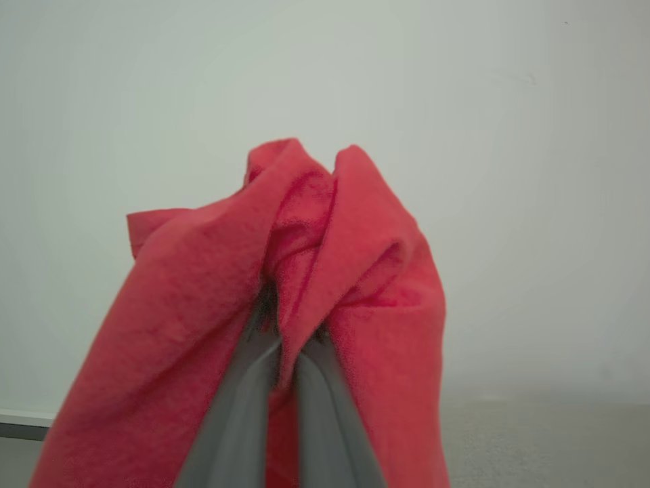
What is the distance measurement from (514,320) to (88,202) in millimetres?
838

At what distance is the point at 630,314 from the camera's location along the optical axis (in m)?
0.77

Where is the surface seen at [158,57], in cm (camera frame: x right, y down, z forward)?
(-25.1, -28.1, 48.9)

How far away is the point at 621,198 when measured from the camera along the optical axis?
688 millimetres

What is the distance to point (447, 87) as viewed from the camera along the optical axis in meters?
0.58

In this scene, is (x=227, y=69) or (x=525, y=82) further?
(x=525, y=82)

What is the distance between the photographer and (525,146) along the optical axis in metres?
0.63

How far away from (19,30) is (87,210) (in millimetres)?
273

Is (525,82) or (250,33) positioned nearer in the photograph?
(250,33)

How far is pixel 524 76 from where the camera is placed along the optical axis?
0.60 m

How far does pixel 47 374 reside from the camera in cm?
55.5

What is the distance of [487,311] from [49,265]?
0.83 metres

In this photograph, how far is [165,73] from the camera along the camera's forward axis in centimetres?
49.5

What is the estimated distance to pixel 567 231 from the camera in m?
0.68

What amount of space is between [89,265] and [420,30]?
2.178 ft

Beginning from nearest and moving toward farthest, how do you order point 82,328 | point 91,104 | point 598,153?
point 91,104, point 82,328, point 598,153

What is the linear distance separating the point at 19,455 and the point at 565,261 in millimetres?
1152

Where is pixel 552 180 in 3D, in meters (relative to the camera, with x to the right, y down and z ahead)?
(0.413, -0.115, 0.651)

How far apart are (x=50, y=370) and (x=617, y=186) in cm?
114.1

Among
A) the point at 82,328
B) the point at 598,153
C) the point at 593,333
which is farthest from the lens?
the point at 593,333

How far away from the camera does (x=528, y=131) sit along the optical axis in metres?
0.62

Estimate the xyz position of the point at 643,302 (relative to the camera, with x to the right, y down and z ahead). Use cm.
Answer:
(69.9, 12.9, 76.3)
